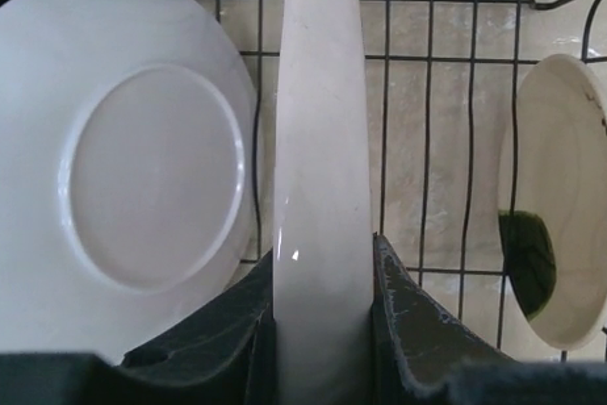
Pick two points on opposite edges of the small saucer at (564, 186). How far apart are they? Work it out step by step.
Real size ≈ 14.4 cm
Edge pixels: (564, 54), (564, 350)
Size in pixels = 350 - 54 = 296 px
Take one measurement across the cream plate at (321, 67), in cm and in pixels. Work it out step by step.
Real size ≈ 1.7 cm
Edge pixels: (275, 183), (368, 183)
Size in pixels = 368 - 275 = 93 px
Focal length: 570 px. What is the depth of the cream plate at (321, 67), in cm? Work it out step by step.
Distance from the camera = focal length × real size / size in pixels = 570 × 1.7 / 93 = 10.4 cm
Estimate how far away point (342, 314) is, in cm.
9.9
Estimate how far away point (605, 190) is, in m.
0.263
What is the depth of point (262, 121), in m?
0.372
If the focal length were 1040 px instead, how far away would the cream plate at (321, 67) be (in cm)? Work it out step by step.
Distance from the camera = focal length × real size / size in pixels = 1040 × 1.7 / 93 = 19.0 cm
